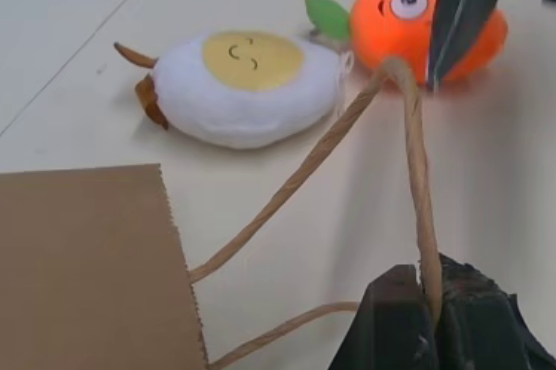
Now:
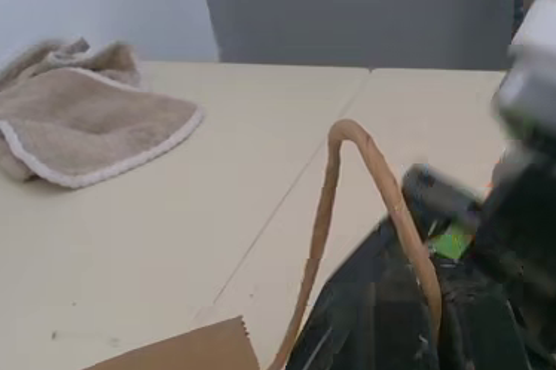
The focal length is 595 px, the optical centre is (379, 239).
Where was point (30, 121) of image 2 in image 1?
out of view
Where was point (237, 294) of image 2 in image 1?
[82, 71]
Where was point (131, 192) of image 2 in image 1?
out of view
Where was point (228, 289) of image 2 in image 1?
[72, 65]
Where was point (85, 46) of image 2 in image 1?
out of view
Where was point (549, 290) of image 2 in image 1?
moved
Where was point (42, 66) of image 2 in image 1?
out of view
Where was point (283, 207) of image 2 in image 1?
out of view
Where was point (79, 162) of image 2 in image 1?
out of view
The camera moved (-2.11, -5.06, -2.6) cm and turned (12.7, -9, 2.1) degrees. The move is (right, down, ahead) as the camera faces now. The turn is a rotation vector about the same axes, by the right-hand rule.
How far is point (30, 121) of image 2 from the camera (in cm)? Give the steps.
In image 1: out of view, so can't triangulate
Depth: about 58.5 cm
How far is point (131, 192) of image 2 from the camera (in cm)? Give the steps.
In image 1: out of view, so can't triangulate
Depth: about 53.0 cm
